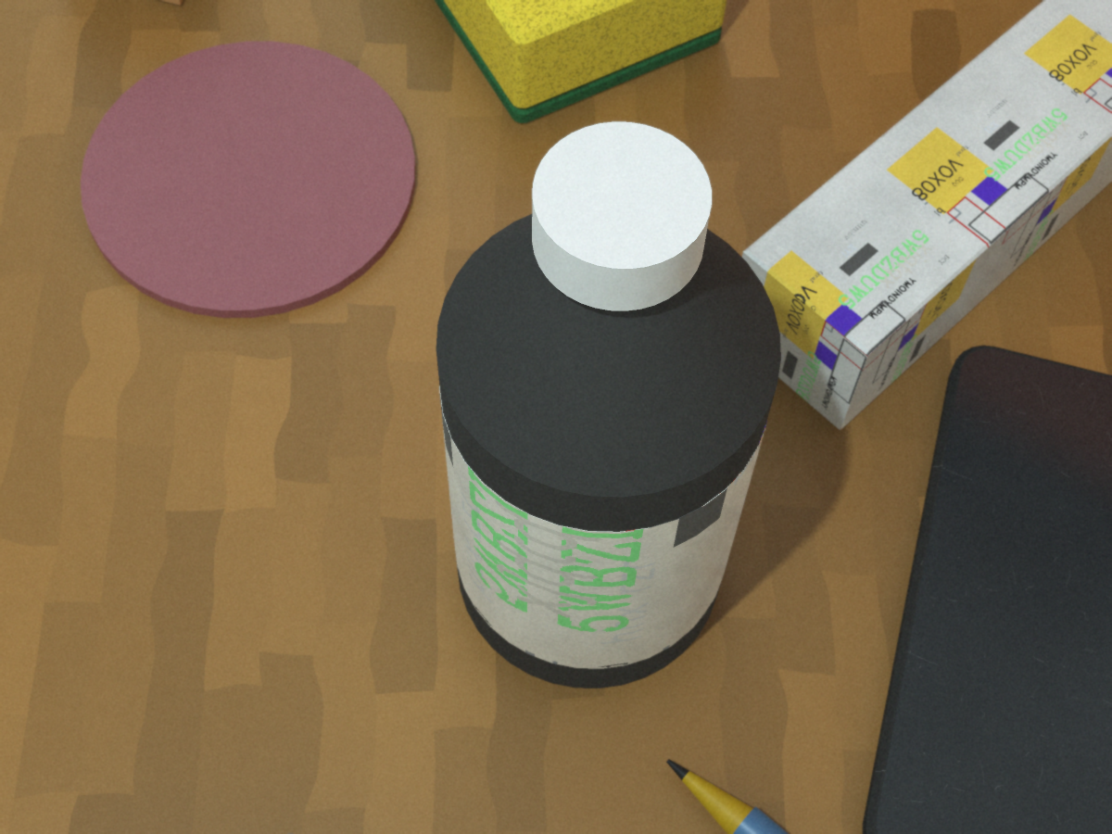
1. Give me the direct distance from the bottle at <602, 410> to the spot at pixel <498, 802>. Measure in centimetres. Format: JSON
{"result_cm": 13.2}
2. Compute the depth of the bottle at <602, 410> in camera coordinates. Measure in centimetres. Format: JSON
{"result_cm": 28.6}
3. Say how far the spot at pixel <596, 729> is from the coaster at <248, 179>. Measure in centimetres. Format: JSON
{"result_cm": 18.6}
